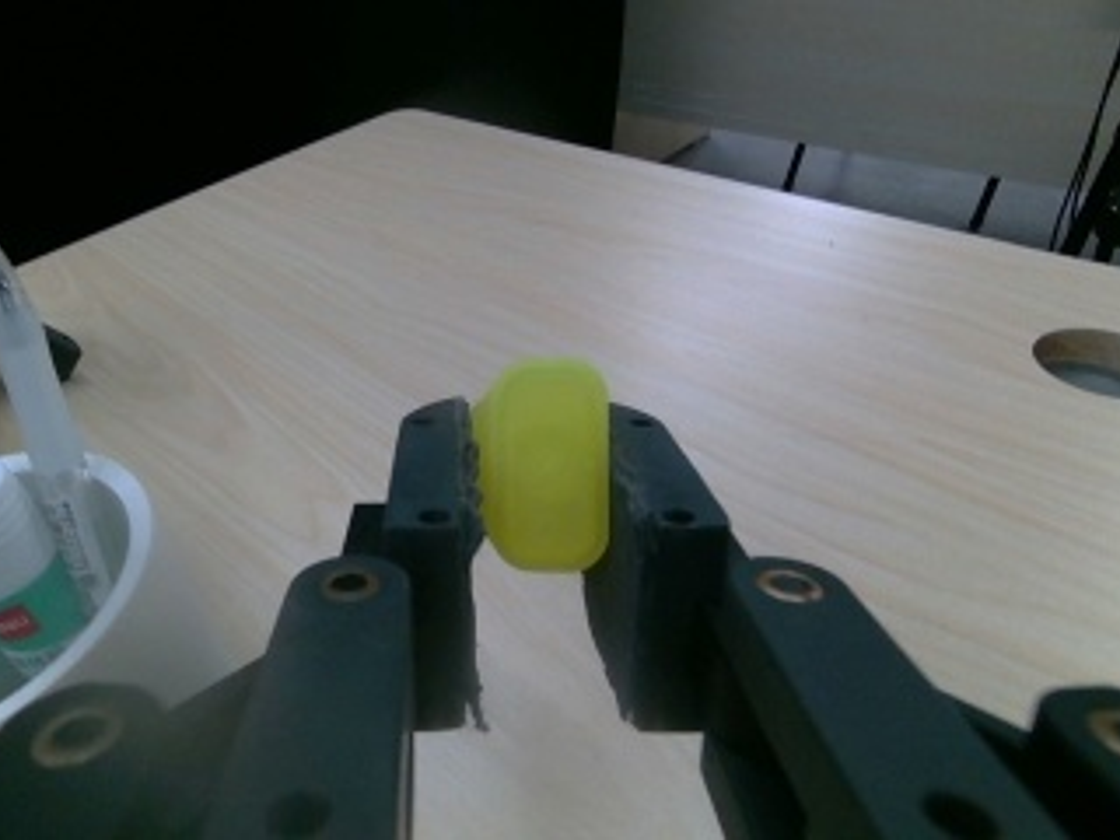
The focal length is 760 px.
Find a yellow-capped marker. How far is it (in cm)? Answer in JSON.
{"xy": [540, 428], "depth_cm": 9.3}
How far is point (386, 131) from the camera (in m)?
0.648
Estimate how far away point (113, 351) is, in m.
0.419
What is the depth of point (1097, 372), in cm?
32.9
